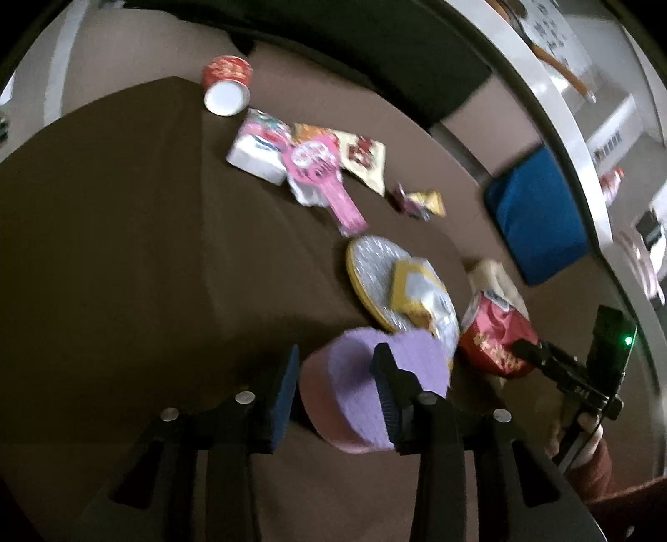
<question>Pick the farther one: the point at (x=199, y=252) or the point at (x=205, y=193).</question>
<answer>point at (x=205, y=193)</answer>
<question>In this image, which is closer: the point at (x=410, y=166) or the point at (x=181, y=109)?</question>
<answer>point at (x=181, y=109)</answer>
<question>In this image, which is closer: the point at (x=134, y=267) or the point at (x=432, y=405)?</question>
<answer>point at (x=432, y=405)</answer>
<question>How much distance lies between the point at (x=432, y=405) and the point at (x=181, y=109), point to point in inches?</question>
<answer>13.1</answer>
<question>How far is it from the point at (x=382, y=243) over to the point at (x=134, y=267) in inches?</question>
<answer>7.9</answer>
